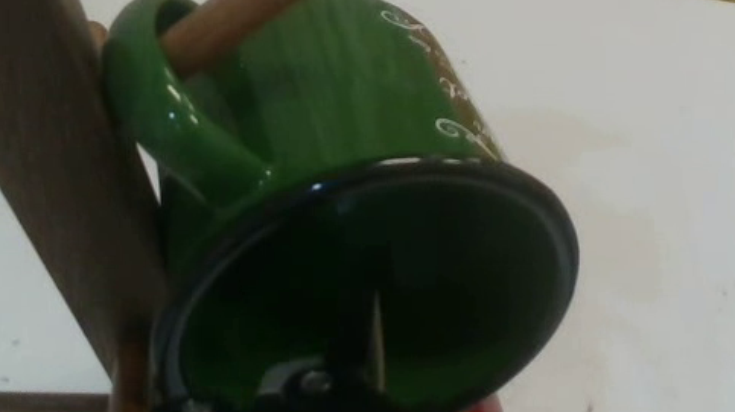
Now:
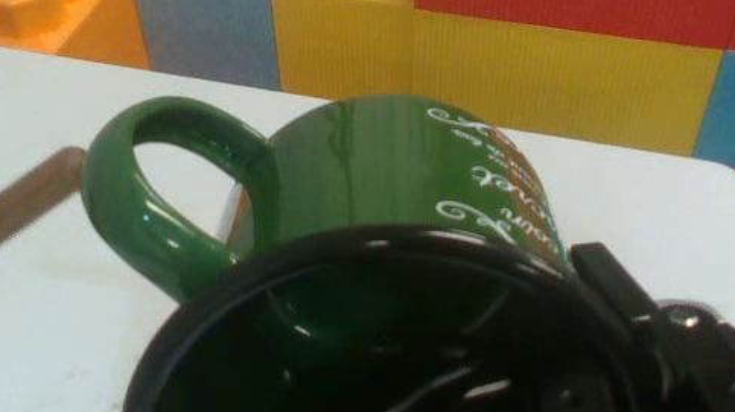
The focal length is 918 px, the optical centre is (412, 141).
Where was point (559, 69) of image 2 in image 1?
out of view
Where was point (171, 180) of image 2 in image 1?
hidden
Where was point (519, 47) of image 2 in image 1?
out of view
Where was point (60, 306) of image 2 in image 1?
hidden
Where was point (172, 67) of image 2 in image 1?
out of view
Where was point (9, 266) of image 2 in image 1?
hidden
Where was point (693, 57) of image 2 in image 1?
out of view
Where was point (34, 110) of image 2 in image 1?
out of view
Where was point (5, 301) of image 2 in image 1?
hidden
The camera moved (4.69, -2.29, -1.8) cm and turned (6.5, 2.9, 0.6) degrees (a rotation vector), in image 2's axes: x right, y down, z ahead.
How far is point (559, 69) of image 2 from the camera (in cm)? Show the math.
Same point in image 1: out of view, so can't triangulate
Depth by eye ≈ 91.2 cm
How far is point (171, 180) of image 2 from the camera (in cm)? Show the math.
Same point in image 1: hidden, so can't triangulate
Depth by eye ≈ 59.8 cm
